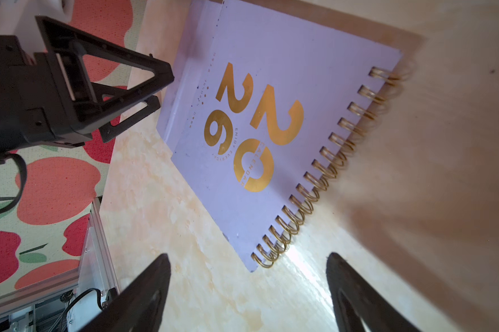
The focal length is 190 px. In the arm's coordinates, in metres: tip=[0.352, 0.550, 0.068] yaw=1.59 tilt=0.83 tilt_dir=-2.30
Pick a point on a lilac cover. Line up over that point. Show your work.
Lilac cover: pixel (315, 62)
Spot straight below the gripper: (289, 239)
Error right in the image ~ 0.024 m
Error up in the image ~ 0.105 m
Image right, in the arm's axes = (cos(yaw), sin(yaw)) = (cos(1.59), sin(1.59)) = (-0.019, 1.000)
Image up, in the arm's axes = (-sin(yaw), cos(yaw)) = (-1.000, -0.019)
Move = error right * image right + error up * image up = 0.024 * (-0.019, 1.000) + 0.105 * (-1.000, -0.019) = (-0.105, 0.022) m
Target = tip + move = (0.352, 0.550) + (-0.105, 0.022) = (0.247, 0.572) m
Distance to move = sqrt((-0.105)**2 + 0.022**2) = 0.107 m
Lined up to begin with (within 0.02 m)? 0.107 >= 0.02, so no
